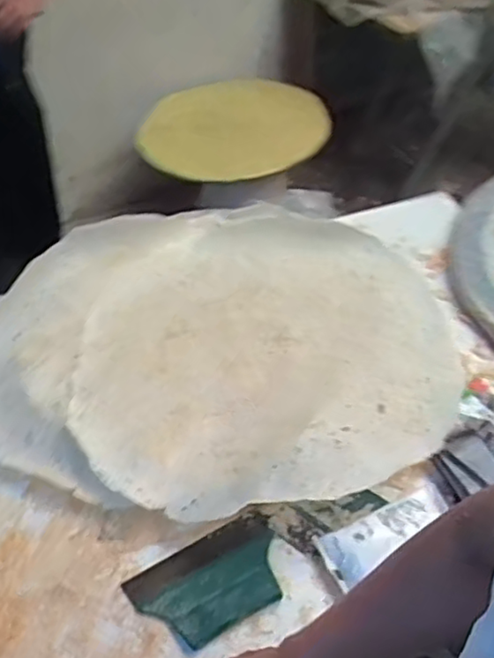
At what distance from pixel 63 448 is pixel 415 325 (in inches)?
22.12

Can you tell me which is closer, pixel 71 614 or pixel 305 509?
pixel 71 614

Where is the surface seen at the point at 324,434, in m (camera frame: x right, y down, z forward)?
(0.100, 0.137, 0.890)

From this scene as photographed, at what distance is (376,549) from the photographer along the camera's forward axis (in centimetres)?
79.4

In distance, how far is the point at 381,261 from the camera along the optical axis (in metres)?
1.165

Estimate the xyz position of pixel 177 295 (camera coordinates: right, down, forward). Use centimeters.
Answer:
(-11.6, -5.7, 114.3)

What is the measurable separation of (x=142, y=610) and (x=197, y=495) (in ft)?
0.499

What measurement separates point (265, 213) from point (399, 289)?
290 millimetres

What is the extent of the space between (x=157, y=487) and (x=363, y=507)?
10.38 inches

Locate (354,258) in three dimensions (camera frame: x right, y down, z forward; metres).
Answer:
(0.179, -0.117, 1.162)

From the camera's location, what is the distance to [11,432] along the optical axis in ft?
3.201

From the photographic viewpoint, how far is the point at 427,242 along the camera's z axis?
1291mm

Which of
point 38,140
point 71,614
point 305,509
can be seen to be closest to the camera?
point 71,614

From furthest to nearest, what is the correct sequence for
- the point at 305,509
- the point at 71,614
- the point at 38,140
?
the point at 38,140 > the point at 305,509 > the point at 71,614

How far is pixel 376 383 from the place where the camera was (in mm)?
967

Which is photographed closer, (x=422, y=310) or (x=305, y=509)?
(x=305, y=509)

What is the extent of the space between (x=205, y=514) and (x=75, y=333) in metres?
0.416

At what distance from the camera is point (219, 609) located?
79.1cm

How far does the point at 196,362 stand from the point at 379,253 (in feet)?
1.211

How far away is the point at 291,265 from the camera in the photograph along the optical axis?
1156 mm

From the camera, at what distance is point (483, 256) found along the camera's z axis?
117.5 cm

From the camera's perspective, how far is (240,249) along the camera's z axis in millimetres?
1192

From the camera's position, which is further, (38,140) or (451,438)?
(38,140)
